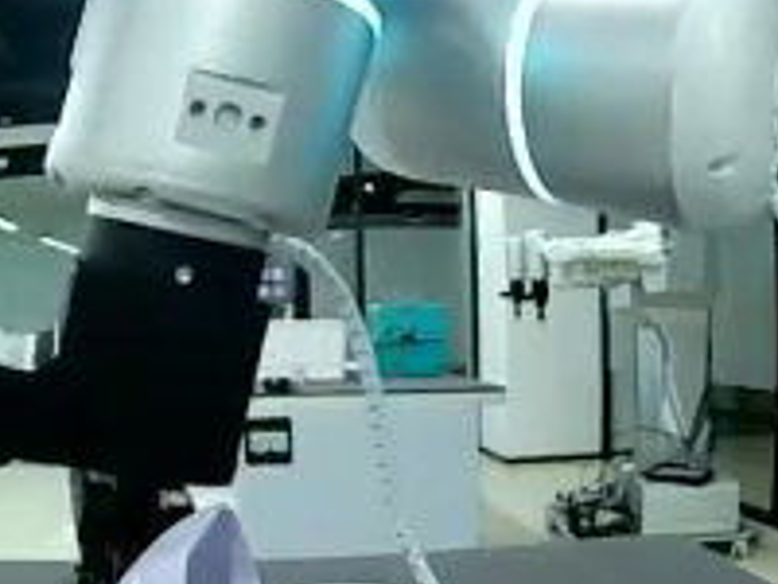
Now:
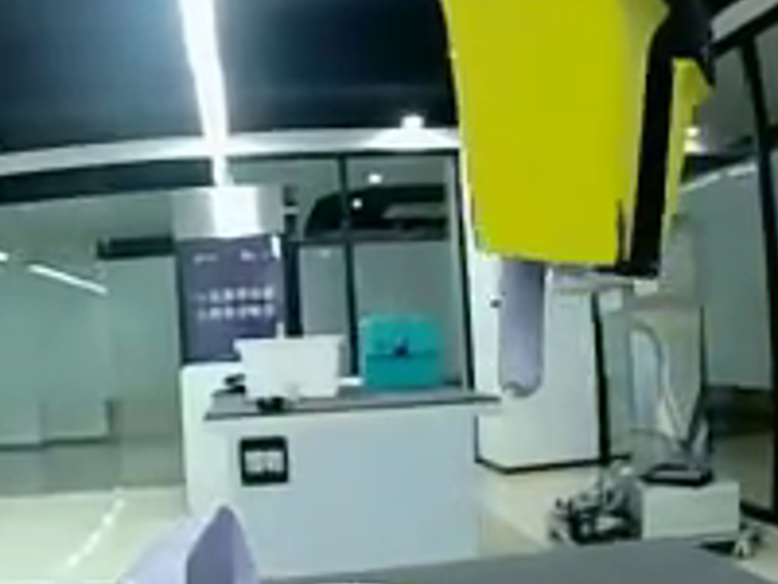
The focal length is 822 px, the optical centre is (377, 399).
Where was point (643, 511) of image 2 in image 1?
[643, 508]
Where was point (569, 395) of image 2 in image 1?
[574, 388]
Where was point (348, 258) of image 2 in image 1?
[358, 242]
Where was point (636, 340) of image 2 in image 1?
[642, 336]
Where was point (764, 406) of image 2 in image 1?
[767, 408]
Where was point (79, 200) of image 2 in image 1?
hidden
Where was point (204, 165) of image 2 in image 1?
hidden
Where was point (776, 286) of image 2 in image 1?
out of view
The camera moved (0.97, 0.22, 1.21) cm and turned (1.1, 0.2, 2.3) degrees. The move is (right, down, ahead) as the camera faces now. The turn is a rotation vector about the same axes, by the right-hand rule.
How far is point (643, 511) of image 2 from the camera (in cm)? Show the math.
Match in image 1: (643, 508)
Lens distortion: too large to triangulate
Depth by eye ~ 290.1 cm
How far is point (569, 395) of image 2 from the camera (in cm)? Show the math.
Match in image 1: (574, 388)
Lens distortion: small
Corrected for the turn = (574, 388) rotated by (-1.1, -0.2, -2.3) degrees = (571, 396)
Shift in x = 571 - 569 = 2 px, too small to triangulate
Depth by eye ~ 481.8 cm
